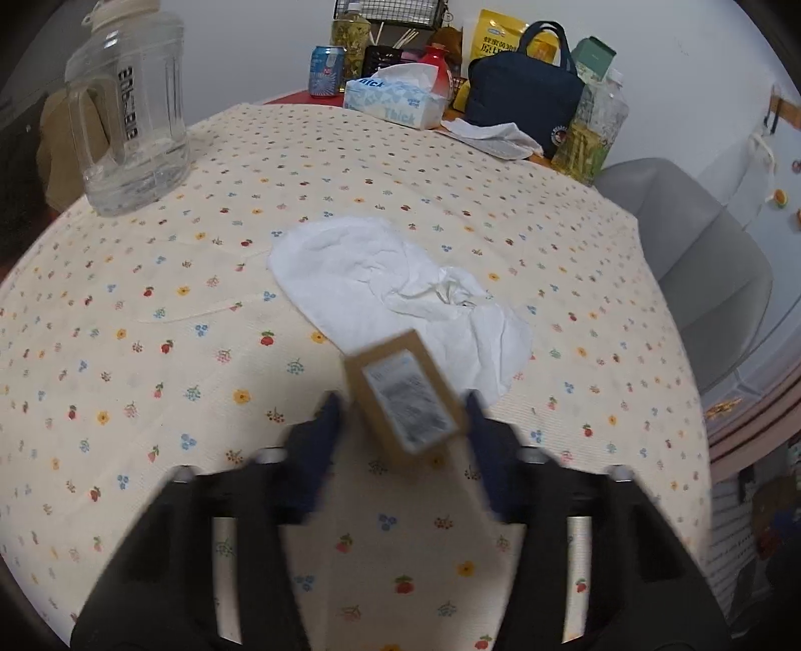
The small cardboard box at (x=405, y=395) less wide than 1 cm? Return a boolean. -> False
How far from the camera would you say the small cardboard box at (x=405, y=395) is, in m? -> Approx. 0.106 m.
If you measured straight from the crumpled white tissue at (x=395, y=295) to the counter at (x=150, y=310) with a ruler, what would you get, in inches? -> Approx. 5.5 in.
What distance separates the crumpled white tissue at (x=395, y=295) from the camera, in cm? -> Approx. 15.7 cm.
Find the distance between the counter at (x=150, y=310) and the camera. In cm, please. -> Approx. 13.2 cm.
